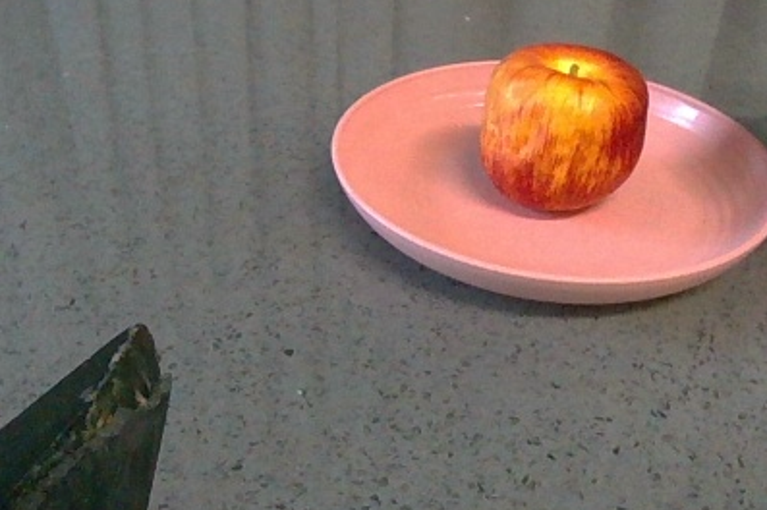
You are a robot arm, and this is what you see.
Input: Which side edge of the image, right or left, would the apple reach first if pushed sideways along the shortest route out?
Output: Right
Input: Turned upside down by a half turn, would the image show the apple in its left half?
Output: Yes
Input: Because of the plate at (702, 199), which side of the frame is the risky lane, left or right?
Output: Right
